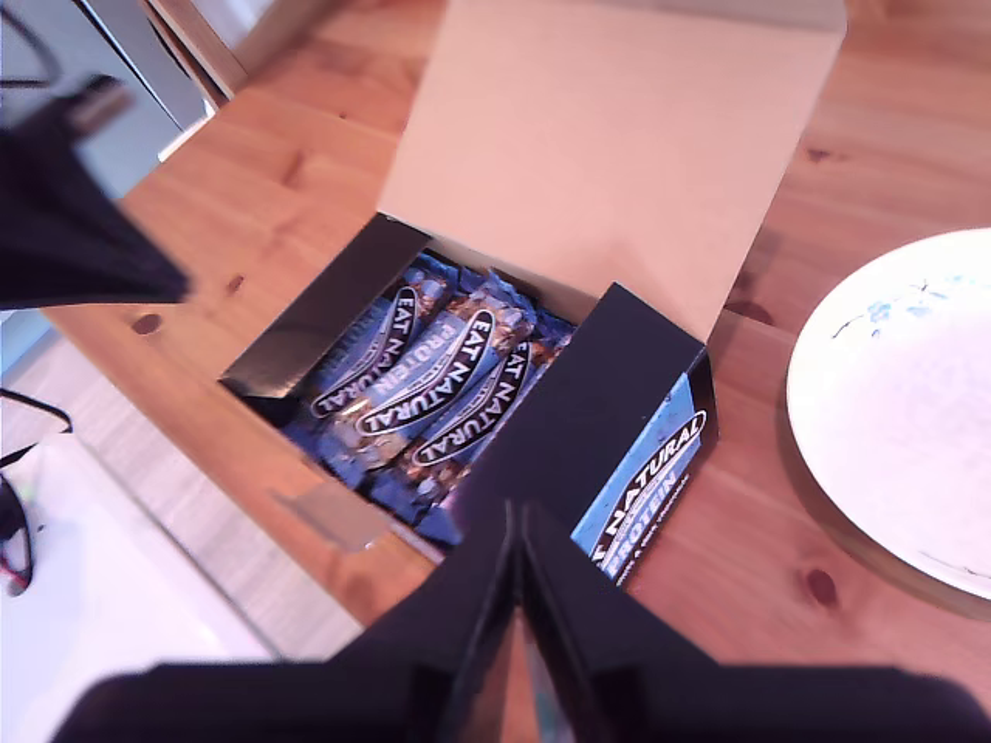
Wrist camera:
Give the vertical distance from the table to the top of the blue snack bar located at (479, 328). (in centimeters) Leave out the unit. 7.8
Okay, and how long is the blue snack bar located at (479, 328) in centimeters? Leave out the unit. 13.5
